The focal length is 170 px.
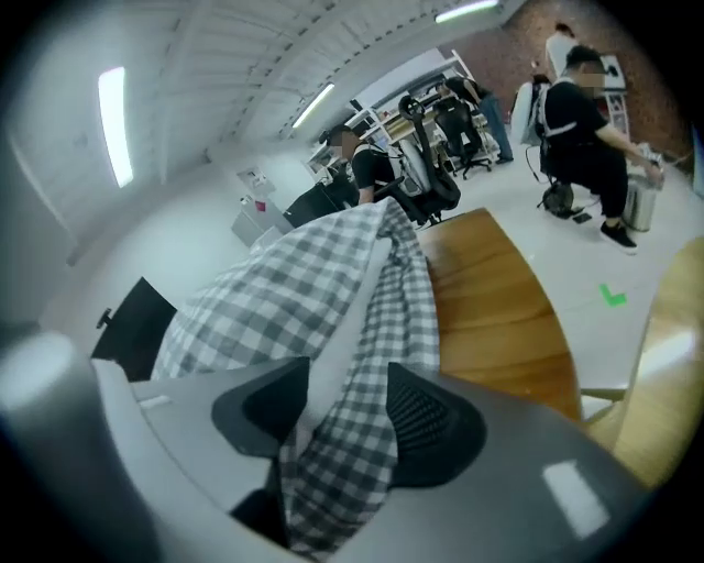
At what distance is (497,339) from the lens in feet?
0.416

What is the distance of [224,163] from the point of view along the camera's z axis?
188.9cm

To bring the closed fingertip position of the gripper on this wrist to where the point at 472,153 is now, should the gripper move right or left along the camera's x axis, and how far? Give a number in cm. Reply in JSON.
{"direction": "right", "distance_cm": 162.9}

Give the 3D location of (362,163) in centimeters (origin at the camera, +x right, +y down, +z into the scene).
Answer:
(5.9, -71.4, 90.9)

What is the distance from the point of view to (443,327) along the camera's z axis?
17.2cm

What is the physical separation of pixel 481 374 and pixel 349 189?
85.98 inches

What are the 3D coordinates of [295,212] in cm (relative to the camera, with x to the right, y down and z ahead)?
(-51.9, -61.0, 142.2)

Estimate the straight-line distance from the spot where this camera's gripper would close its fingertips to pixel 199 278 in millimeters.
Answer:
2341

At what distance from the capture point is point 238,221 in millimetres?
1644

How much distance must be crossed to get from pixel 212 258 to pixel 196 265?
0.220 meters

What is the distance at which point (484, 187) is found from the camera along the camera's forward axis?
1.270 meters

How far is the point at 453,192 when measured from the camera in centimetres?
90.4

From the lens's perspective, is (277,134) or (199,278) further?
(277,134)

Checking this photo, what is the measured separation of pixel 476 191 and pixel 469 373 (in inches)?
73.46

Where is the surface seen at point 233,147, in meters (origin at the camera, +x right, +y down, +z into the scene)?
(-1.969, -2.193, 2.004)

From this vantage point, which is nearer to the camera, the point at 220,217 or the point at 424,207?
the point at 424,207

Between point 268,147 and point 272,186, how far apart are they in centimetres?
100.8

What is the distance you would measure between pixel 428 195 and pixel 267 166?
290.8 cm

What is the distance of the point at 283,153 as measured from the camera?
2.789m

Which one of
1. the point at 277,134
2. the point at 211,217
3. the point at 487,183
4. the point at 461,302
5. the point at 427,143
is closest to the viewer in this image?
the point at 461,302

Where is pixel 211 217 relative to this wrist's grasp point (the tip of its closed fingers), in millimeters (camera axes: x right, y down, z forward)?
(-1840, -880, 1646)

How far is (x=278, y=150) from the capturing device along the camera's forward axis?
2727mm

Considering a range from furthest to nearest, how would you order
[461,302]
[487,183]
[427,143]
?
1. [487,183]
2. [427,143]
3. [461,302]

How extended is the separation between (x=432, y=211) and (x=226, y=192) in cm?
260.5

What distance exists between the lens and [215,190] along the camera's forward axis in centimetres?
178.5

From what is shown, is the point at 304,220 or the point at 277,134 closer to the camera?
the point at 304,220
